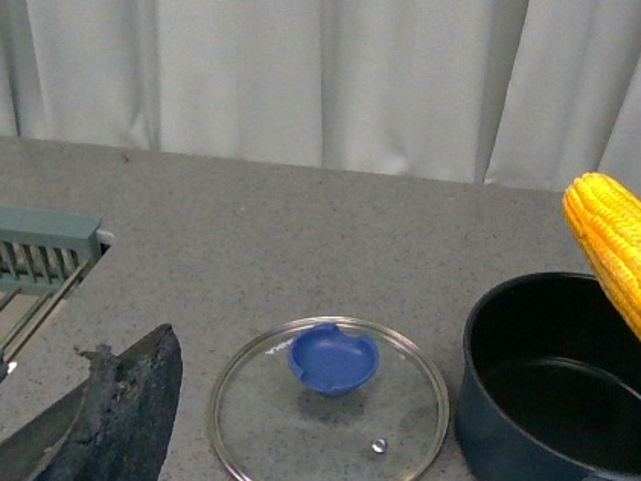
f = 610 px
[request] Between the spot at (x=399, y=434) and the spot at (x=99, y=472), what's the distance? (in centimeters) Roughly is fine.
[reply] 36 cm
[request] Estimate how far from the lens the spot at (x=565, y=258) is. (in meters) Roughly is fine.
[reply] 0.59 m
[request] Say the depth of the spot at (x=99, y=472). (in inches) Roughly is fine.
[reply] 3 in
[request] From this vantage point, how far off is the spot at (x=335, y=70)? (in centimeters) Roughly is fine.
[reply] 68 cm
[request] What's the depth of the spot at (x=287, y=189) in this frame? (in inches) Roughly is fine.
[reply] 27 in
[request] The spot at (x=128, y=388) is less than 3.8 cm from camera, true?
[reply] no
